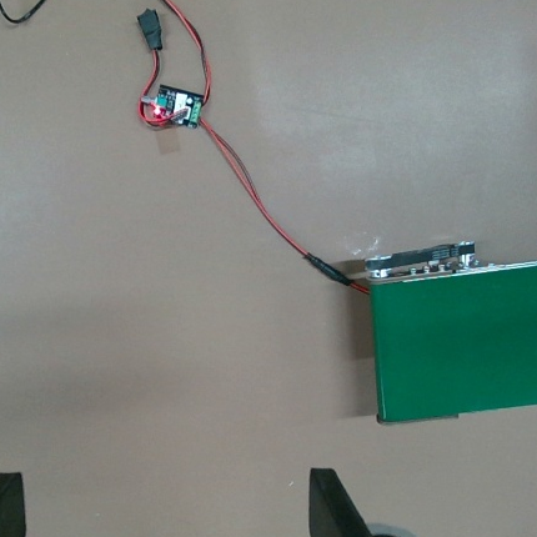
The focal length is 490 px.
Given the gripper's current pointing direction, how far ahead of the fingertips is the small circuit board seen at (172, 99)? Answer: Close to 37.6 cm.
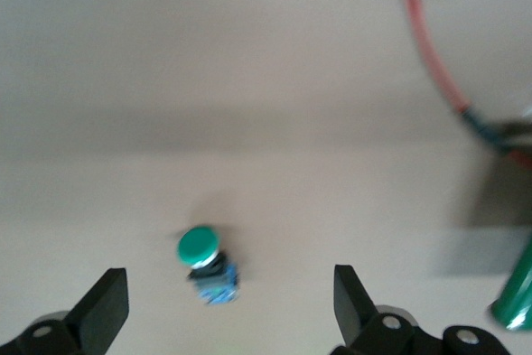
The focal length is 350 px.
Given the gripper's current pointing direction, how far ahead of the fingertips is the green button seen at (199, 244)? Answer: Close to 14.5 cm.
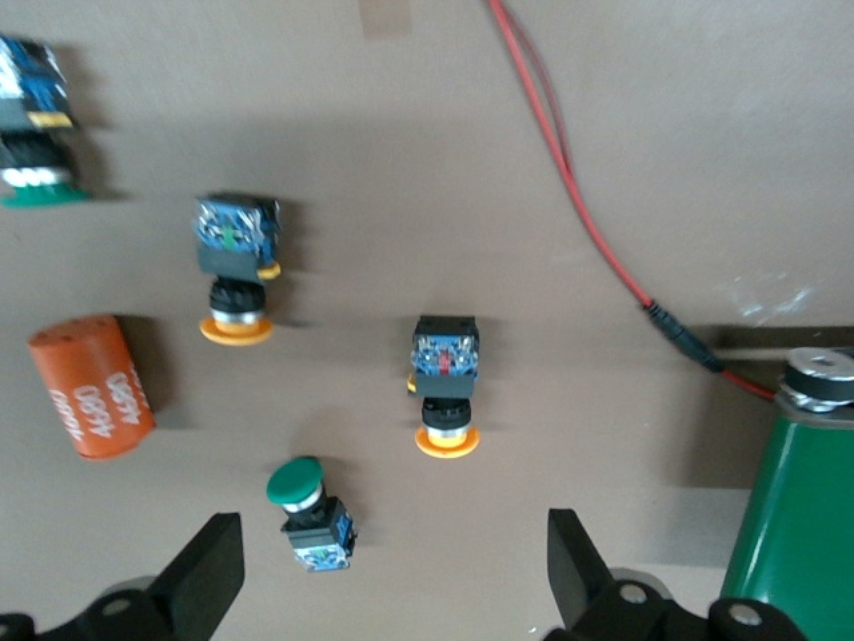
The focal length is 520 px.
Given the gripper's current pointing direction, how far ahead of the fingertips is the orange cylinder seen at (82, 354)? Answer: Close to 13.3 cm.
